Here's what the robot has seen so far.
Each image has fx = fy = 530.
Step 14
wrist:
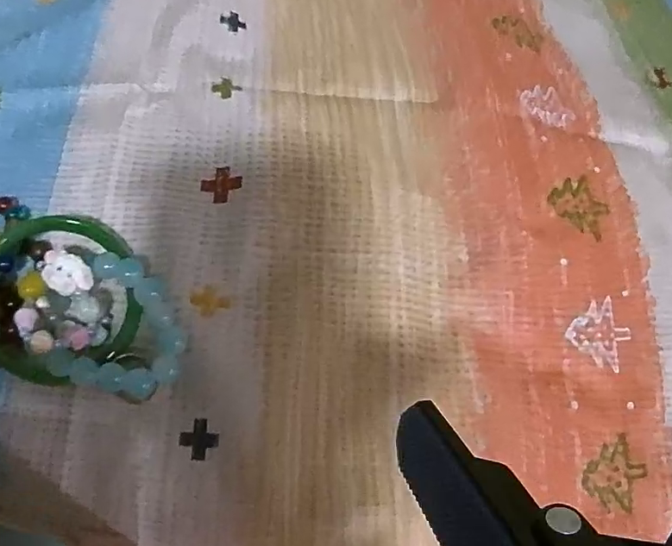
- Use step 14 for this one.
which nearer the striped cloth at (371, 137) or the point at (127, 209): the point at (127, 209)
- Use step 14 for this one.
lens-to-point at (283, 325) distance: 0.214 metres
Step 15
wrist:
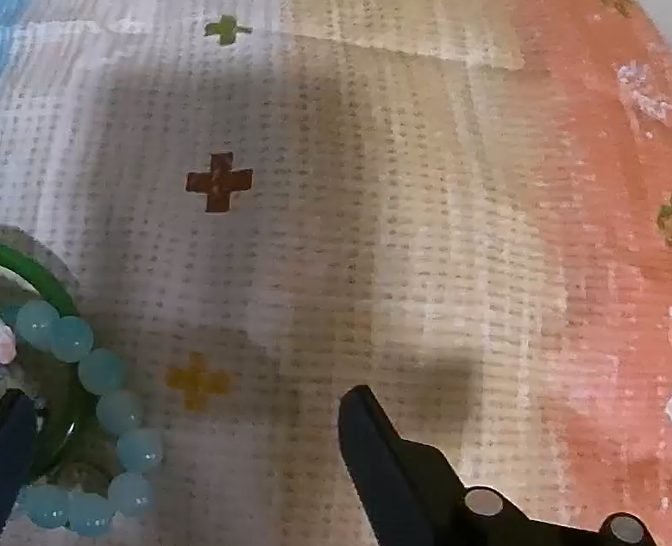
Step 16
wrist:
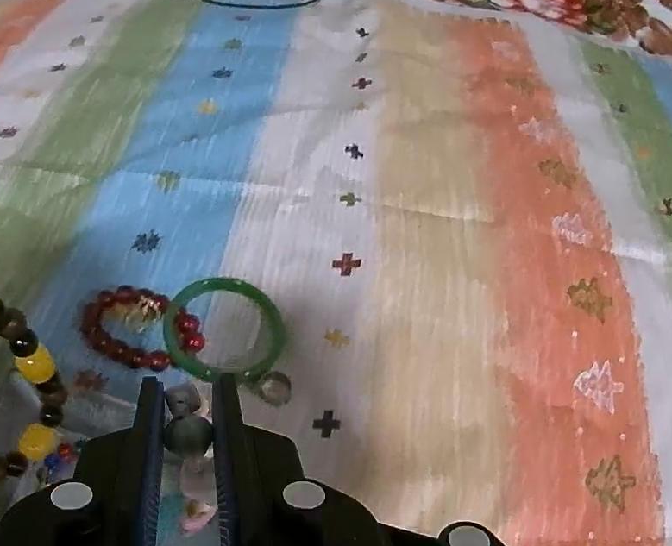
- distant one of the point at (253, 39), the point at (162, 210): the point at (253, 39)
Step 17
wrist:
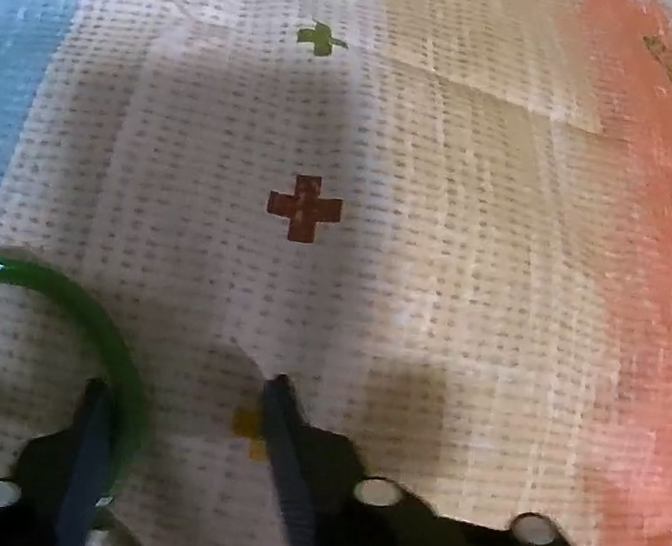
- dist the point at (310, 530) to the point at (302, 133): 0.107 metres
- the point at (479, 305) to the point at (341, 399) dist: 0.048 metres
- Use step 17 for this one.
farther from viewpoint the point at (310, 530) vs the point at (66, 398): the point at (66, 398)
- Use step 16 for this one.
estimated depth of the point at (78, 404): 0.266 metres
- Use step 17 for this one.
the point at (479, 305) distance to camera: 0.147 metres
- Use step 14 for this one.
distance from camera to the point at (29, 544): 0.116 metres
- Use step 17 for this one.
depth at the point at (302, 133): 0.148 metres
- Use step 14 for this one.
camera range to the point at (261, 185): 0.240 metres
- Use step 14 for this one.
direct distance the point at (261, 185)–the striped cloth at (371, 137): 0.063 metres
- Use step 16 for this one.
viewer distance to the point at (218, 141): 0.426 metres
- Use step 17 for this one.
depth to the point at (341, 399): 0.127 metres
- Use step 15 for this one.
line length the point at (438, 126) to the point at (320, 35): 0.052 metres
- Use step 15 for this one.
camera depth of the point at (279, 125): 0.161 metres
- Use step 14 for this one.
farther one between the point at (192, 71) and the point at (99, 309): the point at (192, 71)
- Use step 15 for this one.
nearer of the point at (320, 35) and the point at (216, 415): the point at (216, 415)
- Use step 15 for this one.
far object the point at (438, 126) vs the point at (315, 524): the point at (438, 126)
